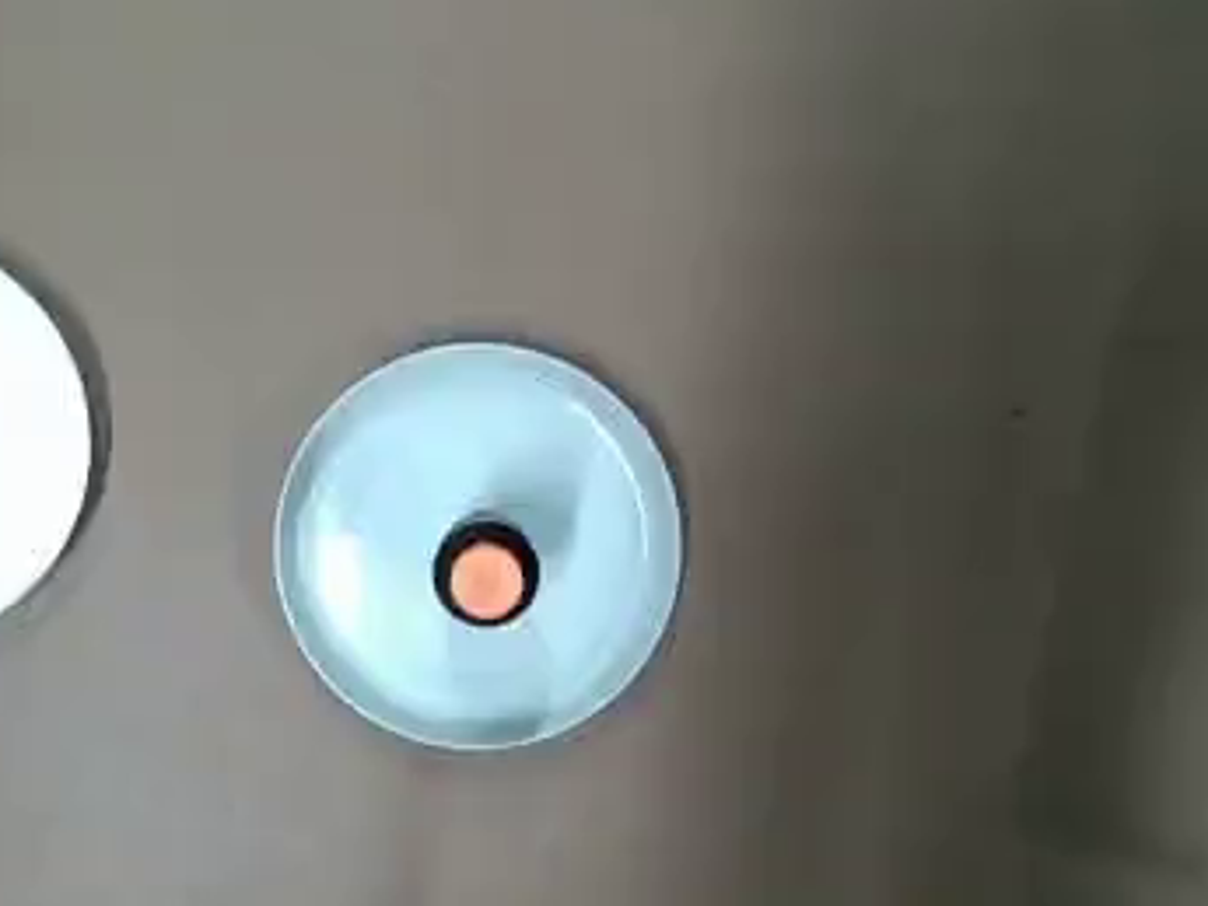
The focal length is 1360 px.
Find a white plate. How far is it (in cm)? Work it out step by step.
Location: (463, 432)
Edges: (278, 545), (681, 545)
Size in the image = 681 - 278 = 403 px
Physical size ~ 18.3 cm
Depth = focal length * physical size / size in the image = 1360 * 18.3 / 403 = 61.8 cm
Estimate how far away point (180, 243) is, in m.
0.620
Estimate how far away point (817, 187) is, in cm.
61.4
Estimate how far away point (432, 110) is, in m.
0.611
